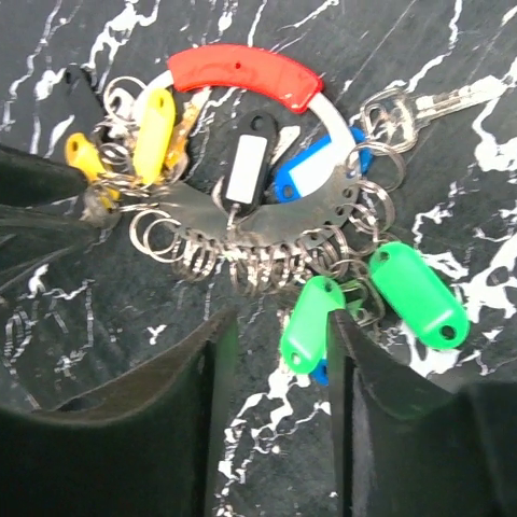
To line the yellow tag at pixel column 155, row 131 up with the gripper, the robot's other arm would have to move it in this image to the right.
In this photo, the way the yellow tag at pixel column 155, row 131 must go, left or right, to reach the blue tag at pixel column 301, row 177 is right.
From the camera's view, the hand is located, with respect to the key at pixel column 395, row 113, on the left.
